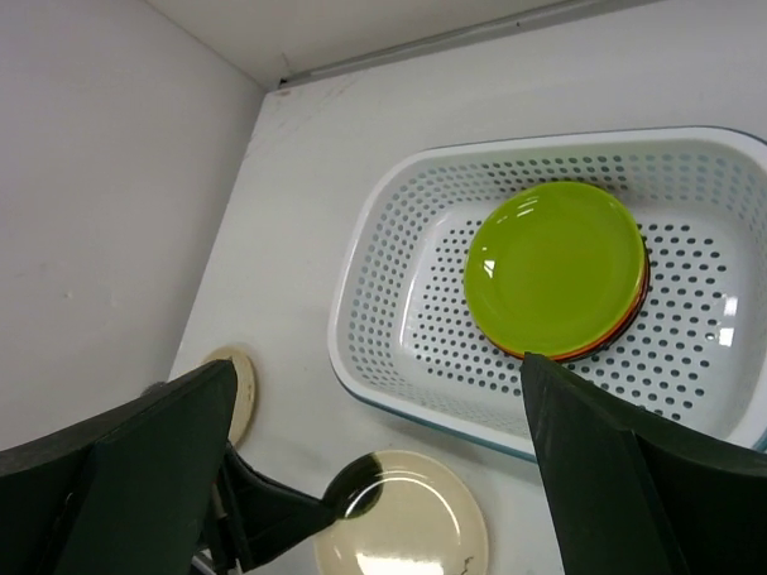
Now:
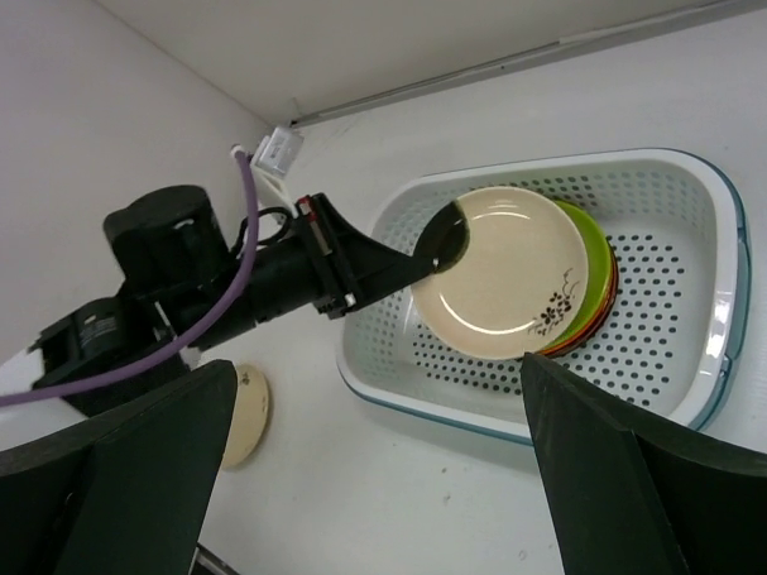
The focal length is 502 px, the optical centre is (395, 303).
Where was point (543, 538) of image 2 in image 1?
[555, 559]
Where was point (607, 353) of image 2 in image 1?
[632, 358]
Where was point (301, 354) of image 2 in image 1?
[290, 339]
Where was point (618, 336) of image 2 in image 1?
[646, 340]
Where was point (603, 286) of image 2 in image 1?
[634, 285]
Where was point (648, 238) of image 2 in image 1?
[685, 228]
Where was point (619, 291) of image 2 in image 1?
[649, 288]
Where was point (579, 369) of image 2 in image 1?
[599, 374]
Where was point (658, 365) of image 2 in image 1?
[692, 375]
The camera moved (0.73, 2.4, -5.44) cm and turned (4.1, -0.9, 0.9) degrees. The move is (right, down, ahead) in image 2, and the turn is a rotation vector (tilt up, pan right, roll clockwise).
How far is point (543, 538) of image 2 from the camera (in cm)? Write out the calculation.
In image 1: (555, 559)
Lens distortion: small
Corrected for the turn = (555, 559) rotated by (-4.1, 0.9, -0.9) degrees = (575, 605)
Disparity in y = 605 - 538 = 67 px
Pixels from centre = 605 - 303 = 302 px
Depth = (focal length * move down - pixels from centre * move ahead) / disparity = (502 * 2.4 - 302 * (-5.44)) / 67 = (1204.8 - (-1642.88)) / 67 = 2847.68 / 67 = 42.5 cm
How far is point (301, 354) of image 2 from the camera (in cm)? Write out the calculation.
In image 1: (290, 339)
Lens distortion: small
Corrected for the turn = (290, 339) rotated by (-4.1, 0.9, -0.9) degrees = (298, 377)
Disparity in y = 377 - 354 = 23 px
Pixels from centre = 377 - 303 = 74 px
Depth = (focal length * move down - pixels from centre * move ahead) / disparity = (502 * 2.4 - 74 * (-5.44)) / 23 = (1204.8 - (-402.56)) / 23 = 1607.36 / 23 = 69.9 cm
